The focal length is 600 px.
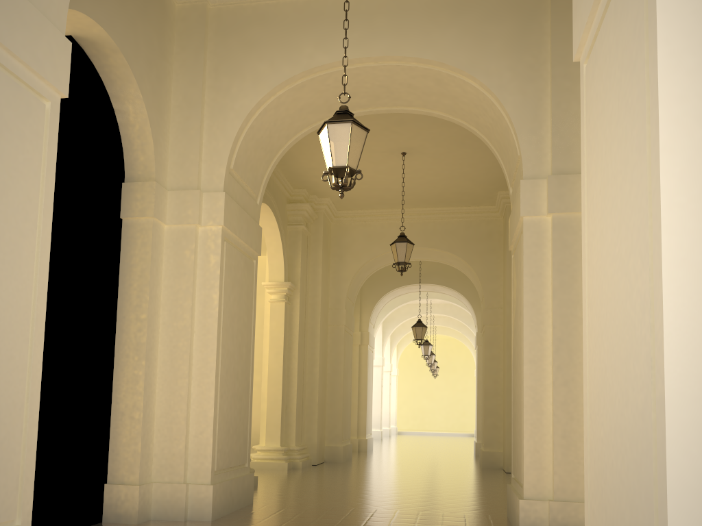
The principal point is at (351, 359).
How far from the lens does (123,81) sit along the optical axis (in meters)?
6.76

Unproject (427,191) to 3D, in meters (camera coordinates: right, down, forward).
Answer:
(1.82, -3.99, 14.30)

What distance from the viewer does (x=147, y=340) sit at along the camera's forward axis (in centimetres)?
702

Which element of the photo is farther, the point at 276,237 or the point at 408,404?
the point at 408,404

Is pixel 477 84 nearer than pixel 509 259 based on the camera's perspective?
Yes

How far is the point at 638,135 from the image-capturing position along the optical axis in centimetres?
255

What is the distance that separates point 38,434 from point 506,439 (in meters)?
10.4

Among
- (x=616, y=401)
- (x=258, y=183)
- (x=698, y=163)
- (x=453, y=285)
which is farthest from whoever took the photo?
(x=453, y=285)

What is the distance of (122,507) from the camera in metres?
6.82

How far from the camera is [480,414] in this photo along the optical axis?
19363mm

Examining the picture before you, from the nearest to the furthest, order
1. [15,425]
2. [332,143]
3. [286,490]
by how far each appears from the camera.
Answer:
[15,425] < [332,143] < [286,490]

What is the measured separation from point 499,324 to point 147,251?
33.0ft

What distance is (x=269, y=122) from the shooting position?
7.97m

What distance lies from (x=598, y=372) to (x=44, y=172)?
3.87 metres

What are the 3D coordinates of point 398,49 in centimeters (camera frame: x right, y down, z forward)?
(57, -373, 724)

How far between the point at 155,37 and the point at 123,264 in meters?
2.73

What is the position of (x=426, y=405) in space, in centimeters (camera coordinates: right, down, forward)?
(525, 327, 4160)

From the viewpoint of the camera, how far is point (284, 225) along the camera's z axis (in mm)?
14120

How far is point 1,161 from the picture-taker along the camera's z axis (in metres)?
3.81

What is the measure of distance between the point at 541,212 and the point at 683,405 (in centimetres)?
499

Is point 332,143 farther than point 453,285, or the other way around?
point 453,285

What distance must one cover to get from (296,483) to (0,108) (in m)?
8.12

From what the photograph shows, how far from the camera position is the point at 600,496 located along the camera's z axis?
3.14 metres
